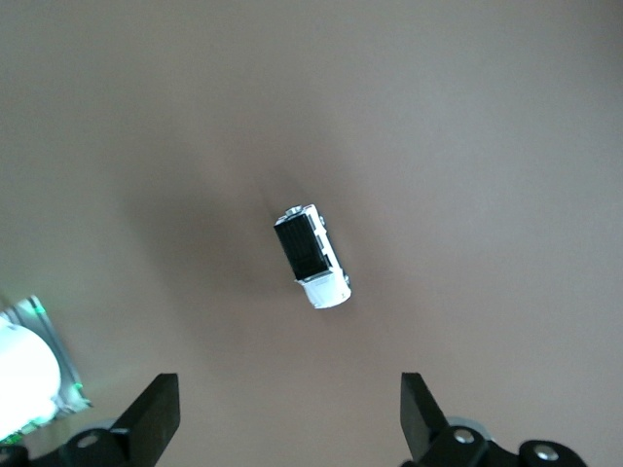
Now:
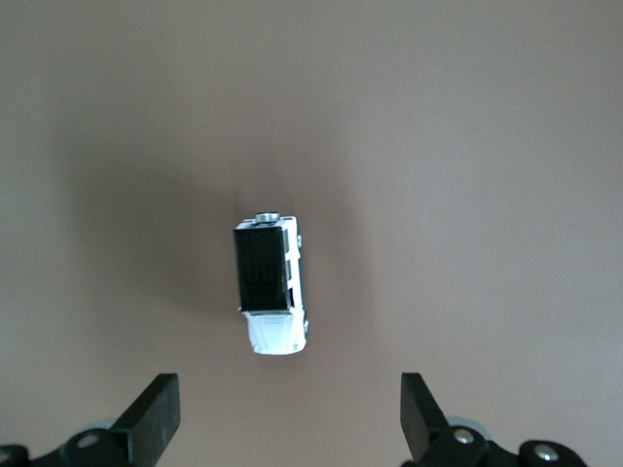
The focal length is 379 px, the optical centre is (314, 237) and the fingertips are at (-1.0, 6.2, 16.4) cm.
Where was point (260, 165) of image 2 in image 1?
[277, 176]
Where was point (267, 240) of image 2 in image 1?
[298, 226]
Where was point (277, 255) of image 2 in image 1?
[309, 234]
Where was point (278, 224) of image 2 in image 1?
[303, 212]
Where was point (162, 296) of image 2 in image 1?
[236, 291]
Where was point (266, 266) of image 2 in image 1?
[303, 244]
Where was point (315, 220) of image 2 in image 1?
[329, 202]
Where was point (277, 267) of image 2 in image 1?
[311, 242]
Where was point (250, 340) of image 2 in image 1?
[310, 300]
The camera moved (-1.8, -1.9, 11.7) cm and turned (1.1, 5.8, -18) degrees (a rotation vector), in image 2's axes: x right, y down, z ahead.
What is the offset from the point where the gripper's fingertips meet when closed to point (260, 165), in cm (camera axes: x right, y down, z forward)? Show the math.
Match in image 1: (277, 176)
Lens distortion: small
Without the rotation = (277, 176) rotated by (-1.1, -5.8, 18) degrees = (258, 168)
Parallax in y = 168 - 165 = 3 px, too small to triangulate
Depth by eye ≈ 34.9 cm
Right of the camera = (x - centre x) * depth / focal length = (260 - 314) * 34.9 / 379 = -5.0 cm
Down from the camera = (y - centre y) * depth / focal length = (165 - 237) * 34.9 / 379 = -6.6 cm
From the fingertips = (right, down, depth) - fingertips = (-5.0, -6.6, 34.9) - (-1.0, 6.2, 16.4) = (-4.0, -12.8, 18.5) cm
Between the fingers? no
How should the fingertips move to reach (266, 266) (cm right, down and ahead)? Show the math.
Match in image 1: (303, 244)
Lens distortion: small
Without the rotation = (303, 244) rotated by (-1.1, -5.8, 18) degrees = (262, 241)
Parallax in y = 241 - 266 = -25 px
Pixels from centre = 241 - 237 = 4 px
Depth = (focal length * move down - pixels from centre * move ahead) / parallax = (379 * (-1.9) - 4 * 11.7) / (-25) = (-720.1 - 46.8) / (-25) = -766.9 / (-25) = 30.7 cm
Right of the camera = (x - centre x) * depth / focal length = (266 - 314) * 30.7 / 379 = -3.9 cm
Down from the camera = (y - centre y) * depth / focal length = (266 - 237) * 30.7 / 379 = 2.3 cm
From the fingertips = (right, down, depth) - fingertips = (-3.9, 2.3, 30.7) - (-1.0, 6.2, 16.4) = (-2.9, -3.9, 14.3) cm
Between the fingers? no
